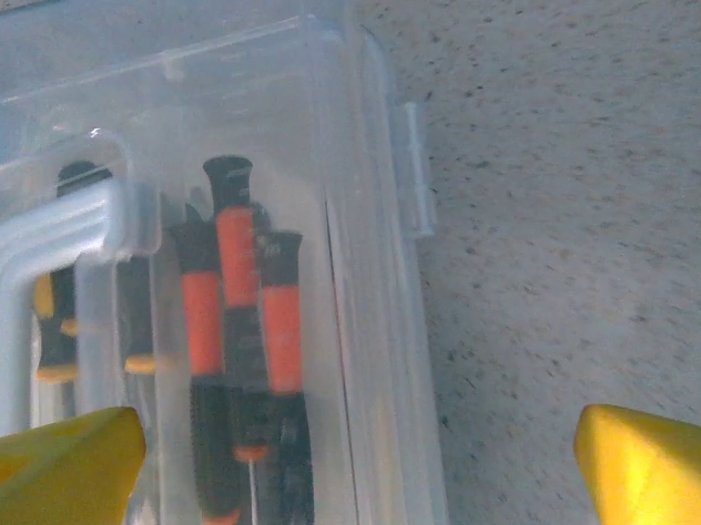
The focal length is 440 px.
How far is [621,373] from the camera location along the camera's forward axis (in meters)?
0.195

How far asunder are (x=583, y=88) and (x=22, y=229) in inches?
9.46

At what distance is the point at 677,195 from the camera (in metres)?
0.200

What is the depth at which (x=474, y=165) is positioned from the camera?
219 millimetres

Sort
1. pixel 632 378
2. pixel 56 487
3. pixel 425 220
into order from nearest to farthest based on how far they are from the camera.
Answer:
pixel 56 487 → pixel 425 220 → pixel 632 378

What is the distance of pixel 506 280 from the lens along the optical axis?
209 millimetres

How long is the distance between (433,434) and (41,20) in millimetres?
350

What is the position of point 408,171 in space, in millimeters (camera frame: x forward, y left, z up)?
(158, -21, 33)

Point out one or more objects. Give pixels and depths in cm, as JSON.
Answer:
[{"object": "moulded handle", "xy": [50, 235], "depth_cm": 12.0}]

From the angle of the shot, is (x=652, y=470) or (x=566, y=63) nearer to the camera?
(x=652, y=470)

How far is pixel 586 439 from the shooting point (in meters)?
0.089

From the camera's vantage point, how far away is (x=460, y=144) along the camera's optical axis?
0.728 feet

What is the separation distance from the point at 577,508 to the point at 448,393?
0.075m

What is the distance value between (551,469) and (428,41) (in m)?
0.222

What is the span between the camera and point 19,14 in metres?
0.288

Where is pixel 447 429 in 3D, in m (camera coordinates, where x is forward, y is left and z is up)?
(0.207, -0.047, -0.080)

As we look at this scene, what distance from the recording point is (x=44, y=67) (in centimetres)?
27.9

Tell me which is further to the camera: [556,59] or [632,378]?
[556,59]
